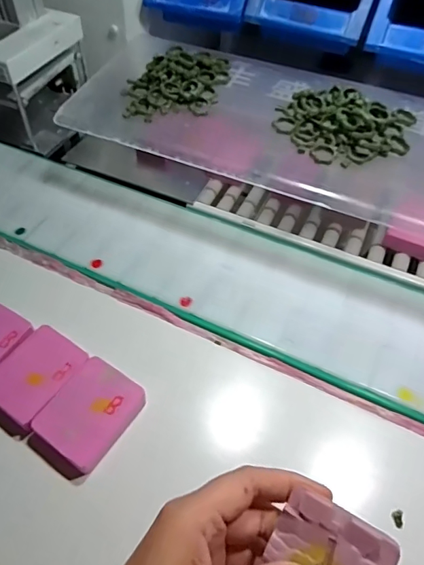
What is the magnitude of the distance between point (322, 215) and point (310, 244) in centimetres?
4.6

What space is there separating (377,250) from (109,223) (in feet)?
0.89

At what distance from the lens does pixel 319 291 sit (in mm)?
414

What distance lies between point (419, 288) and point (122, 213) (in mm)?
295

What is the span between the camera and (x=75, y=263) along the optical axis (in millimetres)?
432

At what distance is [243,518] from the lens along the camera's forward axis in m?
0.25

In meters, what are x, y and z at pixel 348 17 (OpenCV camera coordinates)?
(0.134, -0.260, 0.447)

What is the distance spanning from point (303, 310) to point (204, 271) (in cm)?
9.5

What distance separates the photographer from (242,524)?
249 mm

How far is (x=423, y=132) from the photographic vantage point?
0.41 metres

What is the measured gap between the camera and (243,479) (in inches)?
9.75

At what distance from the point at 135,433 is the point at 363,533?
60.3cm

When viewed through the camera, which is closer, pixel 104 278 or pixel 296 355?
pixel 296 355

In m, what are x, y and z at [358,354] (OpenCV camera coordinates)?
(0.118, 0.058, 0.380)

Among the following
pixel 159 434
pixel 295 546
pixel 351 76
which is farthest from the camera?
pixel 159 434

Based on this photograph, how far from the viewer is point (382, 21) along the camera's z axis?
43.4cm

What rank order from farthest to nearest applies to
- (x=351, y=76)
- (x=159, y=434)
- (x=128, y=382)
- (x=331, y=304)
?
1. (x=159, y=434)
2. (x=351, y=76)
3. (x=331, y=304)
4. (x=128, y=382)

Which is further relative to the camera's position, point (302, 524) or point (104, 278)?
point (104, 278)

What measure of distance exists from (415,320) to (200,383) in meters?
0.48

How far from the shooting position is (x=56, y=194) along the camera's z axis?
489 mm

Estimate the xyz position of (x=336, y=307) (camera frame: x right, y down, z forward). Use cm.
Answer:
(10.7, 2.2, 40.4)

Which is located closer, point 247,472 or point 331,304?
point 247,472

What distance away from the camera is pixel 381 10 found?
434 mm
